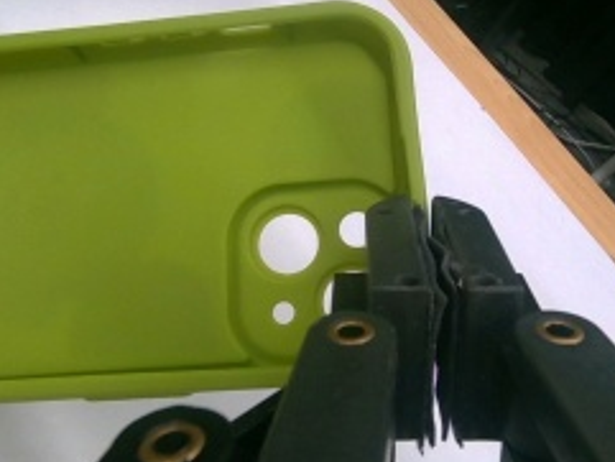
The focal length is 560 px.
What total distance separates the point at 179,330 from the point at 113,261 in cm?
1.7

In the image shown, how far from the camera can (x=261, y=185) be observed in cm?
10.2

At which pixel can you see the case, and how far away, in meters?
[62,210], 0.106 meters

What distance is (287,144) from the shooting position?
0.10m

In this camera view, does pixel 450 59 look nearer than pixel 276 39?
No

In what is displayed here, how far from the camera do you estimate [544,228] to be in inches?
13.63

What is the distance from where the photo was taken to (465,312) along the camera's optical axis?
0.07m

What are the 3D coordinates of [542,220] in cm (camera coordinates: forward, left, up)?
(34.9, -15.4, 0.7)

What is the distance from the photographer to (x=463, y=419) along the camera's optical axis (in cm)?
7.6

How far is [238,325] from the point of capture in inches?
3.91

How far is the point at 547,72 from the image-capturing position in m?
1.90

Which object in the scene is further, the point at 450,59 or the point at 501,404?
the point at 450,59

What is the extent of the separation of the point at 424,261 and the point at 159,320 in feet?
0.16

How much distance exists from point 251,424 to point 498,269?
0.04 m

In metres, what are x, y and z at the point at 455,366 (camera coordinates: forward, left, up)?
(0.075, -0.020, -0.019)

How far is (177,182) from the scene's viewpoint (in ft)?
0.34

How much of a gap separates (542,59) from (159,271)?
2089 millimetres

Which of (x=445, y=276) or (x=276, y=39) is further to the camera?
(x=276, y=39)
